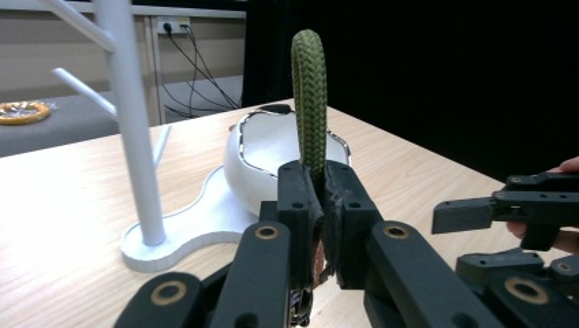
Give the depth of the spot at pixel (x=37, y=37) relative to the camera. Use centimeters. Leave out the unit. 123.4
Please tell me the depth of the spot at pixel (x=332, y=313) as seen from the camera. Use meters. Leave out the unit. 0.253
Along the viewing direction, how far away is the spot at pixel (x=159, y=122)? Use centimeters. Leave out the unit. 172.9
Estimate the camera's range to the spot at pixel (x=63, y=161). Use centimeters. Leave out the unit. 39.2
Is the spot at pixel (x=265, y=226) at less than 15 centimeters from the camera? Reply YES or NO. YES
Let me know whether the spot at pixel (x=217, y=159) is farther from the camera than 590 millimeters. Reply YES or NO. NO
